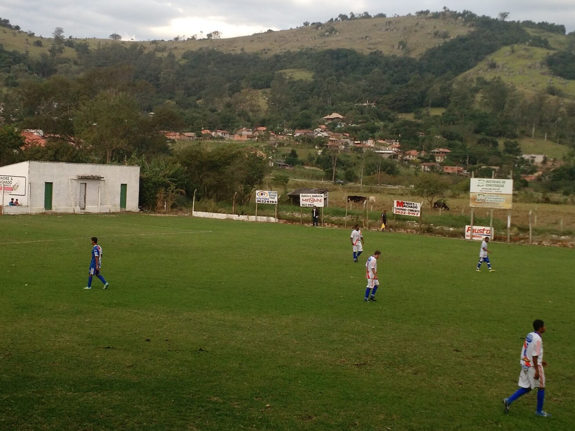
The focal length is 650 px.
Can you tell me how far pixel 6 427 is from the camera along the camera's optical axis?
7.62 m

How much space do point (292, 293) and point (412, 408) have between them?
28.1 feet

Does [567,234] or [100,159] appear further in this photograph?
[100,159]

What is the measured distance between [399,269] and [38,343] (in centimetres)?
1505

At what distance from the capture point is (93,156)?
66241 mm

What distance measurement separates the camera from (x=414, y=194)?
6806 centimetres

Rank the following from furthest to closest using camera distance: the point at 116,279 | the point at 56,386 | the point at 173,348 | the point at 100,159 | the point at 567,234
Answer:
the point at 100,159 > the point at 567,234 > the point at 116,279 > the point at 173,348 > the point at 56,386

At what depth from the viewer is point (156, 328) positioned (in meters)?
12.9

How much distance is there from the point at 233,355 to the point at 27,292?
280 inches

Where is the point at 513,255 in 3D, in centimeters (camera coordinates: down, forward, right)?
(189, 3134, 1072)

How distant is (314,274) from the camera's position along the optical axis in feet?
69.8

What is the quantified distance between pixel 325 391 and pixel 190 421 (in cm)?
231

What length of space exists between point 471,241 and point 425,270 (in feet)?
53.1

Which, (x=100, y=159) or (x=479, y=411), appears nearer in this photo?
(x=479, y=411)

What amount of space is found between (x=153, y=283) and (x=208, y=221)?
2609 cm

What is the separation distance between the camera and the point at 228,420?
27.1 ft

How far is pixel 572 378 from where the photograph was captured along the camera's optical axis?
11.1 metres

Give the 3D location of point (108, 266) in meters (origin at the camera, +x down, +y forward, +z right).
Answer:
(1.64, 20.86, -5.77)

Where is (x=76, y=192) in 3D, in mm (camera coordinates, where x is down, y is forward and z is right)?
(-1618, 45874, -14973)

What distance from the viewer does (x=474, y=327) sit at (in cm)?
1459

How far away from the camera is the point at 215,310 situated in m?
14.8

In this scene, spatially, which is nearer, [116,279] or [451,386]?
[451,386]

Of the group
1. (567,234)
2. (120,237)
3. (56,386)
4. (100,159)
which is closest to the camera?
(56,386)
